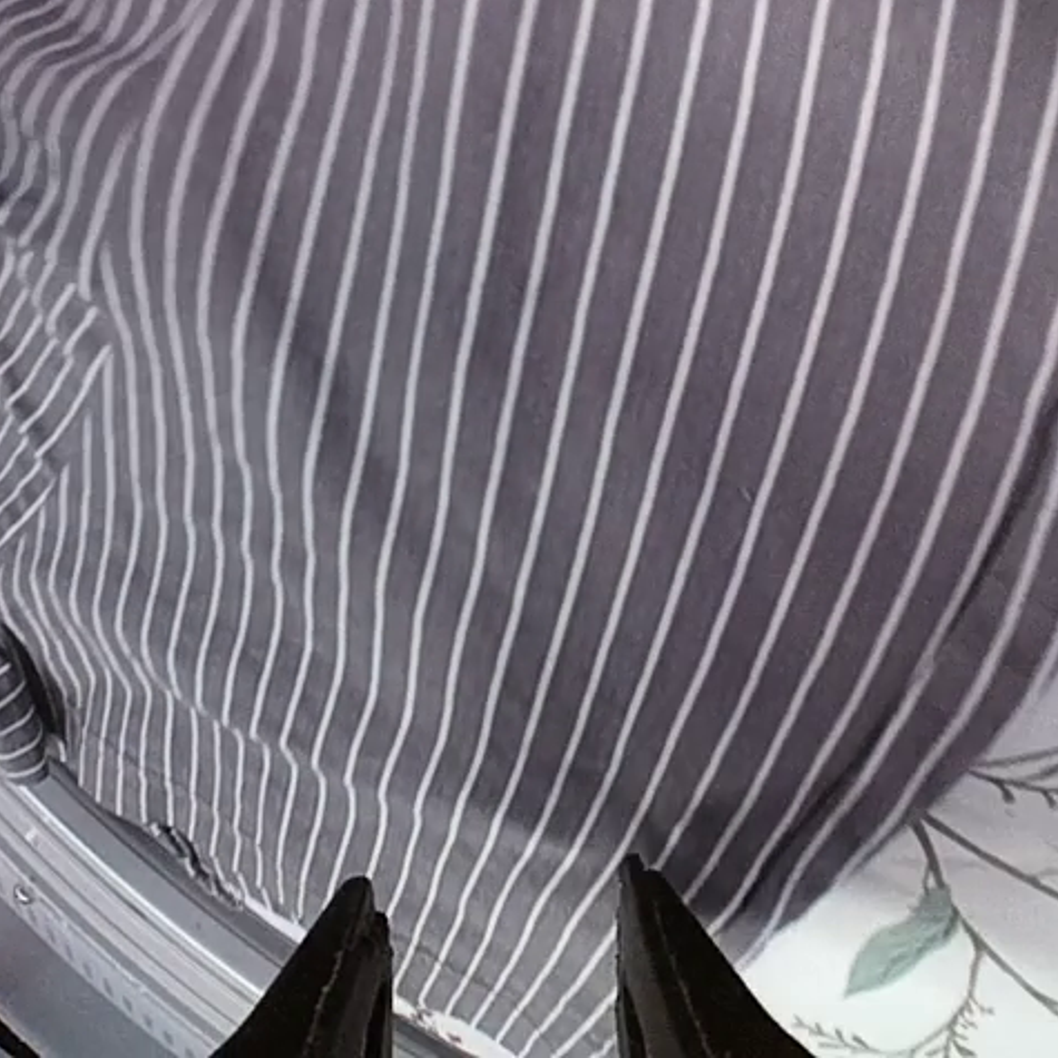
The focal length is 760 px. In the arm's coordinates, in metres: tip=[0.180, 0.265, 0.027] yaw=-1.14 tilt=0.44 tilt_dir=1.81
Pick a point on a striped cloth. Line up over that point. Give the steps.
Striped cloth: pixel (479, 444)
Spot straight below the gripper: (554, 817)
Error right in the picture ≈ -0.011 m
Error up in the picture ≈ 0.057 m
Picture right, in the arm's axes = (cos(yaw), sin(yaw)) = (cos(-1.14), sin(-1.14)) = (0.418, -0.909)
Picture up, in the arm's axes = (-sin(yaw), cos(yaw)) = (0.909, 0.418)
Move = error right * picture right + error up * picture up = -0.011 * (0.418, -0.909) + 0.057 * (0.909, 0.418) = (0.047, 0.034) m
Target = tip + move = (0.180, 0.265) + (0.047, 0.034) = (0.227, 0.299) m
Distance to move = sqrt(0.047^2 + 0.034^2) = 0.058 m
Lined up before moving (within 0.02 m)? 0.058 >= 0.02, so no
